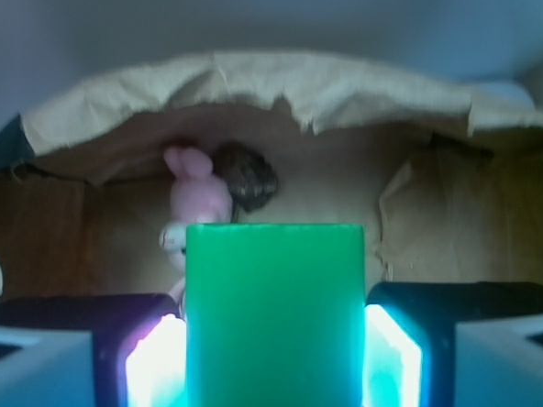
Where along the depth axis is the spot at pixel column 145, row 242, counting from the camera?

Roughly 8.8 inches from the viewpoint.

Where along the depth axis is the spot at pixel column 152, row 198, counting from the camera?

Roughly 9.0 inches from the viewpoint.

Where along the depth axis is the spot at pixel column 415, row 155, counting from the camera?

Roughly 9.1 inches from the viewpoint.

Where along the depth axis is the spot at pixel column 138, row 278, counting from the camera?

Roughly 8.6 inches from the viewpoint.

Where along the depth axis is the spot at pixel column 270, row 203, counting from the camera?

Roughly 9.1 inches from the viewpoint.

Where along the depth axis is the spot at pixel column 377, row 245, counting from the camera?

Roughly 8.9 inches from the viewpoint.

